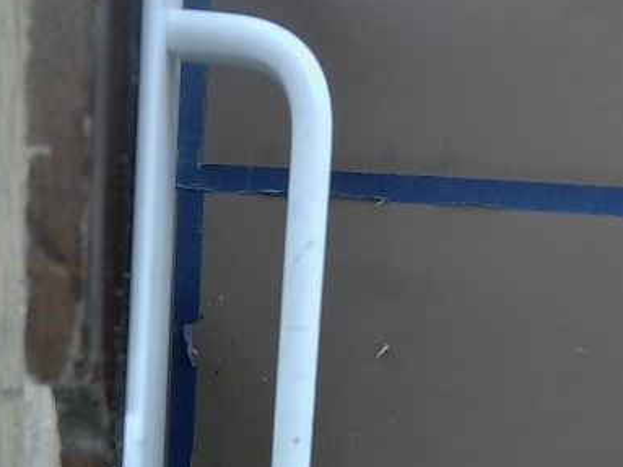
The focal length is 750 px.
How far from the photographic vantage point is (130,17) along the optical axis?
0.126 metres

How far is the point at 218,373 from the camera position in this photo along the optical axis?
27.8cm

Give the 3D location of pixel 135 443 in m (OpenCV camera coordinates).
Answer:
(-0.031, 0.037, 0.132)

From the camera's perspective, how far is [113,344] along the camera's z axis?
12.7 centimetres

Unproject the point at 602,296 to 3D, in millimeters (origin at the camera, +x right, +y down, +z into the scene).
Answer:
(100, 22, 259)

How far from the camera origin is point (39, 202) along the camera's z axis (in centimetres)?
11.8

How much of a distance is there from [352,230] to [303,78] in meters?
0.135

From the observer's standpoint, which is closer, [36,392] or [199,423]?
[36,392]

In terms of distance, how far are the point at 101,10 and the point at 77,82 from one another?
0.040ft

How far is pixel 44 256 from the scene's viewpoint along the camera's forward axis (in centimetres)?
11.8

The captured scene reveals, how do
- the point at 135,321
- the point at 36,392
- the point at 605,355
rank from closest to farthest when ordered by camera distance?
1. the point at 135,321
2. the point at 36,392
3. the point at 605,355

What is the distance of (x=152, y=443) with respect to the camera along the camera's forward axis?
0.444 feet

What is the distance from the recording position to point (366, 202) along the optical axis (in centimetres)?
26.8

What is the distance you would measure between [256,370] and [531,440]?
0.334ft

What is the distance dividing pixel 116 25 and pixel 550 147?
0.582 feet

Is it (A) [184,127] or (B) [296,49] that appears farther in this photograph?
(A) [184,127]

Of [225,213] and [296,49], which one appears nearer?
[296,49]

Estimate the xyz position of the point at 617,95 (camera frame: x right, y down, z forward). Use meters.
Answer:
(0.103, -0.046, 0.256)

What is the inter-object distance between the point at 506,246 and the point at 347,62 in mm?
85

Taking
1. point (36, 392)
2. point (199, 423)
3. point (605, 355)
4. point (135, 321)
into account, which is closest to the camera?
point (135, 321)

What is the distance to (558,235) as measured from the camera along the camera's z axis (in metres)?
0.260

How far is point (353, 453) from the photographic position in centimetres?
27.2

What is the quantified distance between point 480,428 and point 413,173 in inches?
3.70
